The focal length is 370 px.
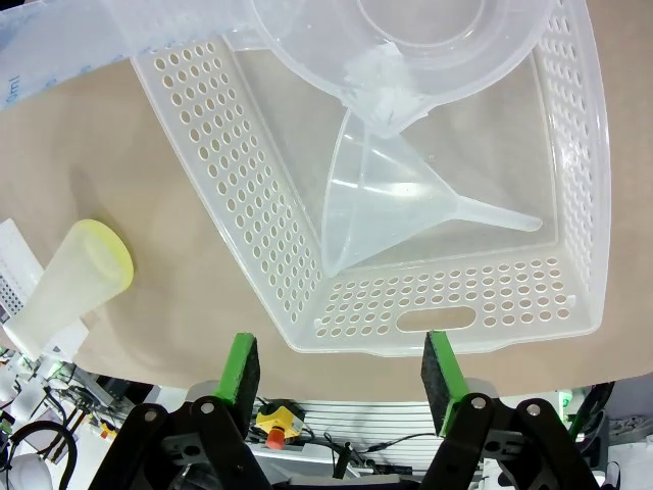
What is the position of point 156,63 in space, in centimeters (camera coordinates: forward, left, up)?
(18.1, 10.0, 10.8)

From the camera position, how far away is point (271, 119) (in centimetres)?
25.2

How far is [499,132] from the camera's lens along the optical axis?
0.682 feet

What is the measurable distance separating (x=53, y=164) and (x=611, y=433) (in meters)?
2.63

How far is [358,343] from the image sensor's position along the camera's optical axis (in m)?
0.25

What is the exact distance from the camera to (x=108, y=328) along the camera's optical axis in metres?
0.55

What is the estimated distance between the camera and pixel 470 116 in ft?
0.69

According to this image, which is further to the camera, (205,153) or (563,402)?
(563,402)

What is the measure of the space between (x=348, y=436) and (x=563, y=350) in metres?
0.64

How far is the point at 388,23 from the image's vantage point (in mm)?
191

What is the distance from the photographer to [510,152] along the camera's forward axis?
0.21 metres

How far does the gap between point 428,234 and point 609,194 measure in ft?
0.47

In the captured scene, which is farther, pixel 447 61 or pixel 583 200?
pixel 447 61

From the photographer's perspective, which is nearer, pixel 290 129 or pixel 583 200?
pixel 583 200

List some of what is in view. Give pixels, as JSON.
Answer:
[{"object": "clear beaker", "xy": [407, 41]}, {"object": "clear funnel", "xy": [397, 204]}]

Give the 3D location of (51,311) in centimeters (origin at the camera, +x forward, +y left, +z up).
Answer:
(29.5, 27.7, -6.2)

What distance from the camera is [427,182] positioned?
244mm

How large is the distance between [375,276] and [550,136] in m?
0.17
